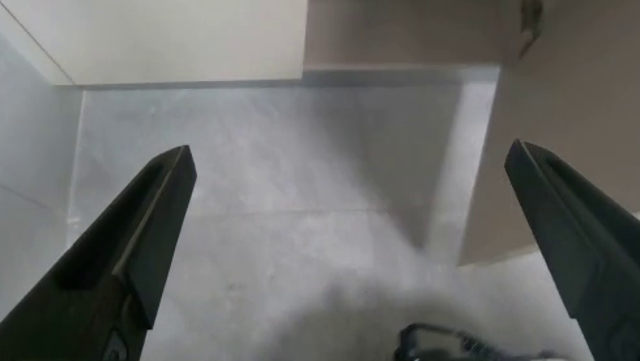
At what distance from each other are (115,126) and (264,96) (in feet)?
0.96

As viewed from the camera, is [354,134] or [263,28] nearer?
[263,28]

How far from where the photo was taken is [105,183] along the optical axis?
78.2cm

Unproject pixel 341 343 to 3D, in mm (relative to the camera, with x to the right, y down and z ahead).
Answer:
(38, 280, 735)

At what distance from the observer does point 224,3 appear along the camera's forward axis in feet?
1.86

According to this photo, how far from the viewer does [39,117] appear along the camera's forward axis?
67.9 centimetres

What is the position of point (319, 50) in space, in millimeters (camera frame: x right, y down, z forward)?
(-1, -235, 767)

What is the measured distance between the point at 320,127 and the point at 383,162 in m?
0.14

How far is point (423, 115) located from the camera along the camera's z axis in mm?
887

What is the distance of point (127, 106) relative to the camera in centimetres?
83.3

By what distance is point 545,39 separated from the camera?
65.3 cm

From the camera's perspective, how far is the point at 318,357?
0.73 meters

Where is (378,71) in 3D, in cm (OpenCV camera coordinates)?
(11.9, -22.3, 86.5)

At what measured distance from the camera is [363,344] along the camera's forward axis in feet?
2.42

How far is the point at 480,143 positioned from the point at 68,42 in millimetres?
756

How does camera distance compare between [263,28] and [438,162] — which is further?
[438,162]

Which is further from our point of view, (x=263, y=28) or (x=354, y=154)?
(x=354, y=154)

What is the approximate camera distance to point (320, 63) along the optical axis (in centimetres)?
75.9

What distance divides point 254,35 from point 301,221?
13.34 inches

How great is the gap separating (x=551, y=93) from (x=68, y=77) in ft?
2.51

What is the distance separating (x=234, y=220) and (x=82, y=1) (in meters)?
0.41
